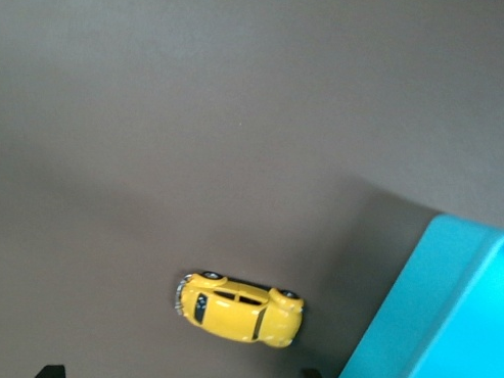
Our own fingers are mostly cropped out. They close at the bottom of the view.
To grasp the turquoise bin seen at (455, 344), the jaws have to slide right.
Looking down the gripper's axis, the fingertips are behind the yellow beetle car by 6.2 inches.
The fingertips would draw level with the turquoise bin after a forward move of 6.8 inches.
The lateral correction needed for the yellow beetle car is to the right.
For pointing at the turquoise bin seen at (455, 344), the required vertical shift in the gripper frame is down.
